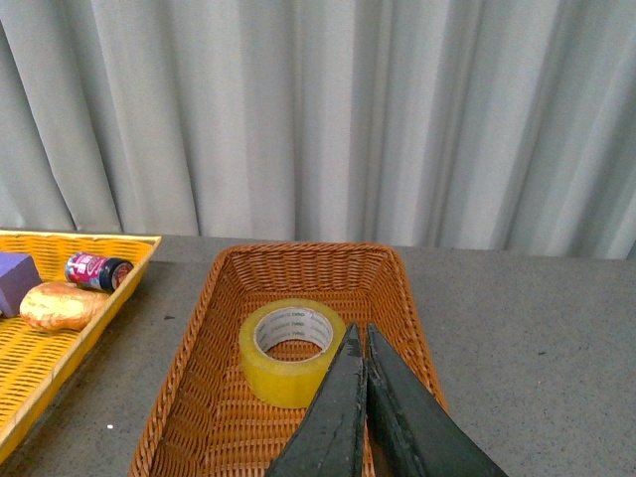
Are the camera and point column 387, row 215 more than 400 millimetres apart?
Answer: Yes
Locate the brown basket with one point.
Answer: column 189, row 379
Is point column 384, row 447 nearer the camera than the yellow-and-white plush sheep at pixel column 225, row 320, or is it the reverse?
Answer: No yellow-and-white plush sheep in view, so I can't say.
